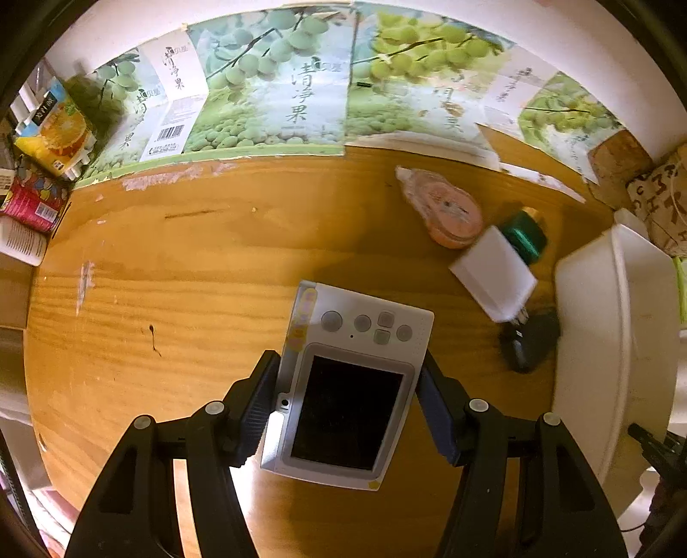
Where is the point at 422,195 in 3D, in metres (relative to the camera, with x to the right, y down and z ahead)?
(0.057, -0.066, 0.178)

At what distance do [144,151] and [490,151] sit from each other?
1.168ft

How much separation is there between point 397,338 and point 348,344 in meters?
0.019

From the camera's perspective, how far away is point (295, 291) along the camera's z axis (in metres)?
0.175

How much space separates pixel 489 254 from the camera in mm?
162

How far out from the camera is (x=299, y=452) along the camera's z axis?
0.091 meters

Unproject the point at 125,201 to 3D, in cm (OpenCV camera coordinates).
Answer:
(-21.0, -8.2, 18.0)

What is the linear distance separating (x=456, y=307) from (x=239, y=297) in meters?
0.154

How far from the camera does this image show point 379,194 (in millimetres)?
193

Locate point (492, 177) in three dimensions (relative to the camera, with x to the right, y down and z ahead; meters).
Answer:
(0.140, -0.103, 0.206)

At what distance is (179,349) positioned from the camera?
16.2 centimetres

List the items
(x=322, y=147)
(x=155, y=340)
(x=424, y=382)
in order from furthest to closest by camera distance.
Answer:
(x=322, y=147) > (x=155, y=340) > (x=424, y=382)

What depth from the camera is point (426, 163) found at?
20.2 cm

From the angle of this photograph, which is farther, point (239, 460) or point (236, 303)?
point (236, 303)

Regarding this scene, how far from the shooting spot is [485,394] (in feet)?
0.558

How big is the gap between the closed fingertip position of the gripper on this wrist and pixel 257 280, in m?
0.084

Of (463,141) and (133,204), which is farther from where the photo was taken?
(463,141)

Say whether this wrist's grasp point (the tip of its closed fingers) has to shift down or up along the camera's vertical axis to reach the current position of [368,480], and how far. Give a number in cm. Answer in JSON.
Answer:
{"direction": "down", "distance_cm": 4.8}

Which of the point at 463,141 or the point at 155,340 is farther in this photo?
the point at 463,141

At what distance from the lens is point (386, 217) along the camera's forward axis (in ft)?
0.622

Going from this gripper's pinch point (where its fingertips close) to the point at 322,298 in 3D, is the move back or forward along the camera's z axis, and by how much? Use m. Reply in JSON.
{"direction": "back", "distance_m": 0.032}

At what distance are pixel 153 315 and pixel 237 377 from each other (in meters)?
0.084

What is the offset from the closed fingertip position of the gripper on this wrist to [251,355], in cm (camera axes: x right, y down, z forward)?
(-6.1, 1.1, 3.5)

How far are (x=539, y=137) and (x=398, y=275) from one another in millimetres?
283

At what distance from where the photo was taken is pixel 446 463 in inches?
6.24

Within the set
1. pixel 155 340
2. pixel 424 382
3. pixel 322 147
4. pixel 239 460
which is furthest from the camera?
pixel 322 147

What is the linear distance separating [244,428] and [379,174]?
193 millimetres
